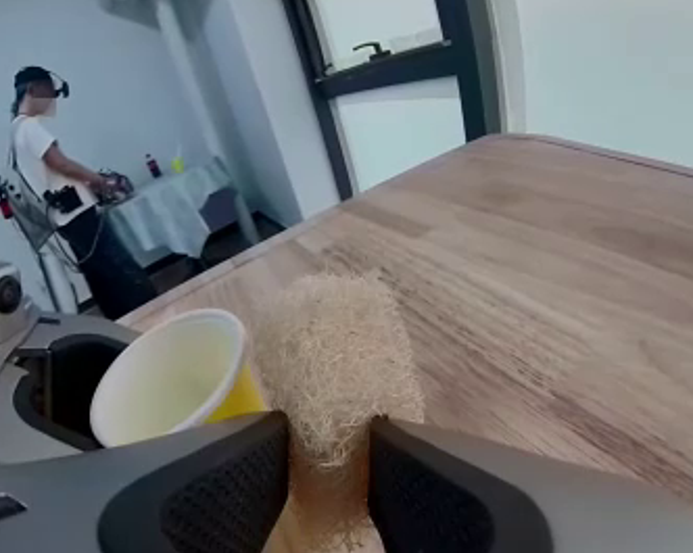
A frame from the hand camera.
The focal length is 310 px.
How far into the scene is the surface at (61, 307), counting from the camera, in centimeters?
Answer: 100.8 centimeters.
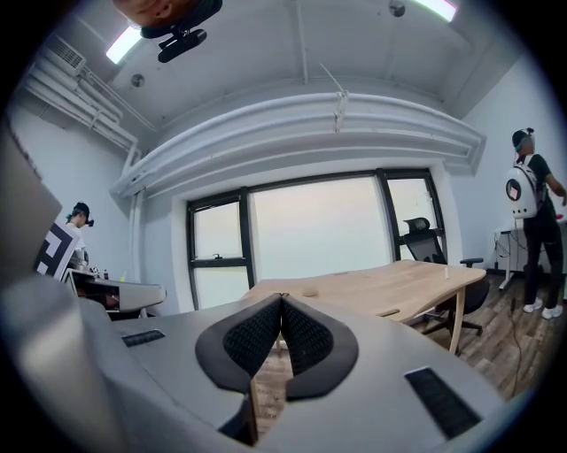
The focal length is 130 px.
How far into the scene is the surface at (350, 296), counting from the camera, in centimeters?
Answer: 57.0 centimeters.
